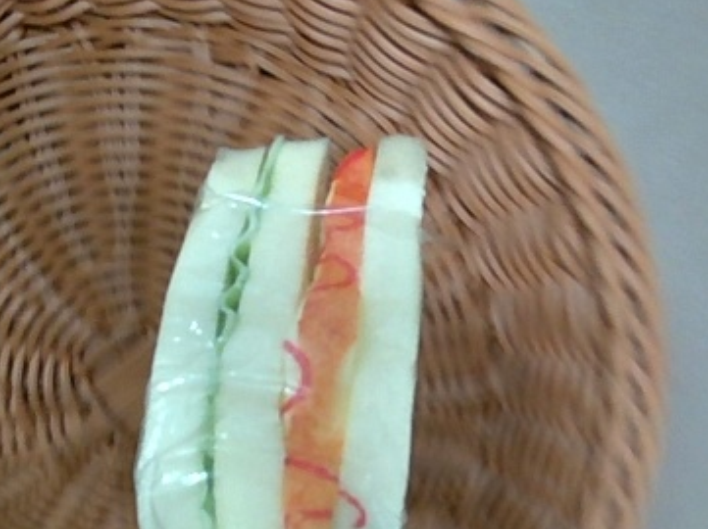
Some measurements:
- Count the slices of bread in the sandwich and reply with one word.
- Three
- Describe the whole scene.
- A sandwich in clear plastic wrap lies in a brown woven wicker basket. It has pale bread with a green, wavy layer and an orange-red filling marked with red squiggles. A plain grey surface shows beyond the basket's rim on the right.
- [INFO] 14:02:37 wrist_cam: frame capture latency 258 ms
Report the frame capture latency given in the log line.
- 258 ms
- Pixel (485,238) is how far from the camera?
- 9 in.
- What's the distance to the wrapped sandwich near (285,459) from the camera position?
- 5 in.
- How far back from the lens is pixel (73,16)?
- 9 in.
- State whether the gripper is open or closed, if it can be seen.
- No gripper is visible.
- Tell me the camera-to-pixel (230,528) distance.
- 5 in.
